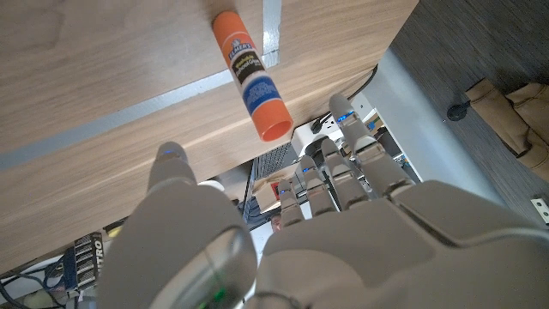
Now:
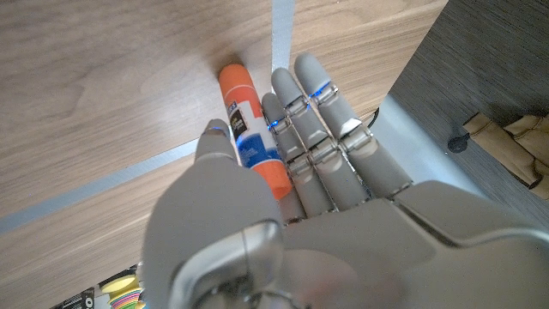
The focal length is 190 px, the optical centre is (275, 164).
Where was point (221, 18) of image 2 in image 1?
out of view
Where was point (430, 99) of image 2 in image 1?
[437, 62]
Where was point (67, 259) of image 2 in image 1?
[72, 201]
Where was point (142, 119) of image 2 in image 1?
[130, 58]
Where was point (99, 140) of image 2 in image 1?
[88, 78]
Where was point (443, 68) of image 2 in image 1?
[456, 26]
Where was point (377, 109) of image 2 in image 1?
[375, 66]
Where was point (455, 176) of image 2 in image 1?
[449, 144]
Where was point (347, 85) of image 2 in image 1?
[347, 34]
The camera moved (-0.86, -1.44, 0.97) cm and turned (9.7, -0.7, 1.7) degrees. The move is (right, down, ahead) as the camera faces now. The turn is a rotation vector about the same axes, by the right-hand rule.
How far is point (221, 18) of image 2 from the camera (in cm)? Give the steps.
Same point in image 1: out of view, so can't triangulate
Estimated depth ≈ 12.7 cm
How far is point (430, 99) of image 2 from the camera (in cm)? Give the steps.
Same point in image 1: (437, 62)
Lens distortion: small, but non-square pixels can throw off triangulation
Estimated depth ≈ 119.8 cm
